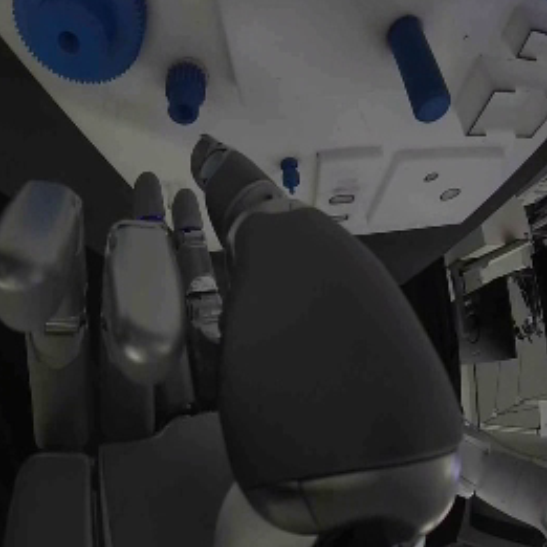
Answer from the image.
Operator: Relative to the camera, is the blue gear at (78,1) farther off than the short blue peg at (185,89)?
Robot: no
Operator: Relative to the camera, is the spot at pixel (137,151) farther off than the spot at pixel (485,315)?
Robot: no
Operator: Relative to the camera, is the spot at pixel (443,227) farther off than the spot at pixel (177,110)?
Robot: yes
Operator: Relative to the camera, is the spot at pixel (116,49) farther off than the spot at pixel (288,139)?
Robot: no
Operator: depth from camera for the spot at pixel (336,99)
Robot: ~15.8 centimeters
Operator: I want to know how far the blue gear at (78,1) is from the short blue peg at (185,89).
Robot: ~6.2 centimeters
